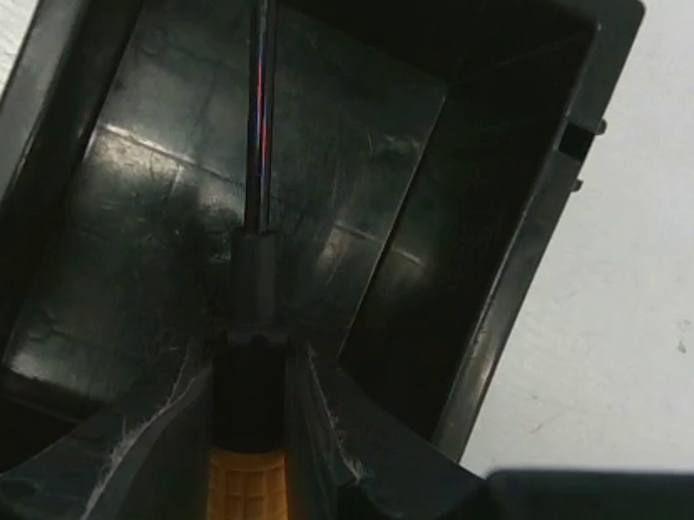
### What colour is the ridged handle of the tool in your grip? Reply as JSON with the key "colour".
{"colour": "orange"}

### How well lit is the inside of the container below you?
Dim, with some shiny reflections.

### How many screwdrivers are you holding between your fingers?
You are holding one screwdriver.

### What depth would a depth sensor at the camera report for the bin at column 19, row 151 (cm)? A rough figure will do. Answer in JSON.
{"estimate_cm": 14}

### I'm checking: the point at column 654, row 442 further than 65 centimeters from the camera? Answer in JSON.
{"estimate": false}

